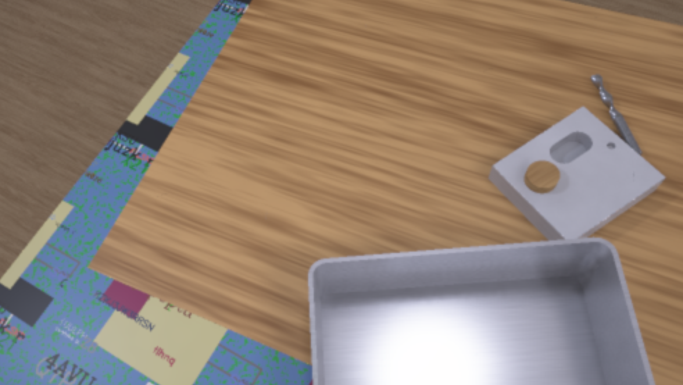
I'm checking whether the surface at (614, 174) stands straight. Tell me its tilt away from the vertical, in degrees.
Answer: 90
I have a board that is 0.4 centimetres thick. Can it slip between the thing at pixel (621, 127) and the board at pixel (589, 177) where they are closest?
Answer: Yes.
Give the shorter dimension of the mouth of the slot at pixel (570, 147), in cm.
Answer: 1.8
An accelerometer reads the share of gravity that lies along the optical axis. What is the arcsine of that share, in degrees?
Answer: 61
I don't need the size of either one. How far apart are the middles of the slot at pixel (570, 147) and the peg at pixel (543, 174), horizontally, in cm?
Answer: 3.6
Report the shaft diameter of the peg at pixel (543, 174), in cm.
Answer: 2.3
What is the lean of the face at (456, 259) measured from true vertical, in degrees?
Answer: 1
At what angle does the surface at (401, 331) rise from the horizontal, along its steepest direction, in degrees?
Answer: 0
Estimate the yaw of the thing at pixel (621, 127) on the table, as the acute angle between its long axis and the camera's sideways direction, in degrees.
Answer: 77
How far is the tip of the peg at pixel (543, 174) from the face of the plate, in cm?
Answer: 0.8
